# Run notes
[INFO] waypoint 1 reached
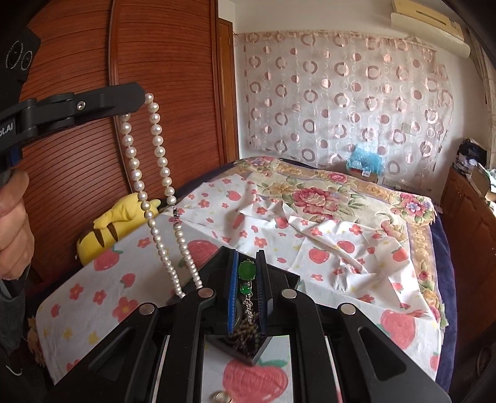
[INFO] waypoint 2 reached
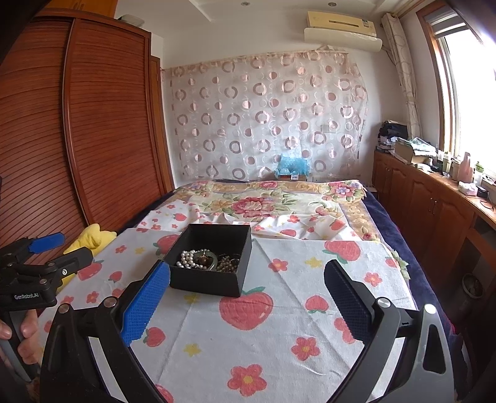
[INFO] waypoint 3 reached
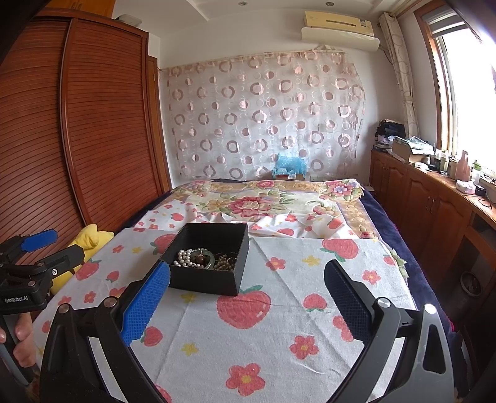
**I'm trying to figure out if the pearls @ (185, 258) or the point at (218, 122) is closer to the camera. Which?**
the pearls @ (185, 258)

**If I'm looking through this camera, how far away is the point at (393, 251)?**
26 in

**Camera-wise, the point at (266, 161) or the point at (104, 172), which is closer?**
the point at (104, 172)

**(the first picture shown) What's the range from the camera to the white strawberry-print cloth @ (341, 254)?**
25 in

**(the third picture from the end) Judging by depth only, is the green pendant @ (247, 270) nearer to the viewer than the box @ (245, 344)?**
yes

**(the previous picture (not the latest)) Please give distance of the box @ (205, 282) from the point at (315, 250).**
9 in

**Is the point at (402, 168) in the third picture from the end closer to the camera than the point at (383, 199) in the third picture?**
yes

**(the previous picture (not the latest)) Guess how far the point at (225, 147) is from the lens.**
83 in

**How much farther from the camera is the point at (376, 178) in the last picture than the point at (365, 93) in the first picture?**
19 in

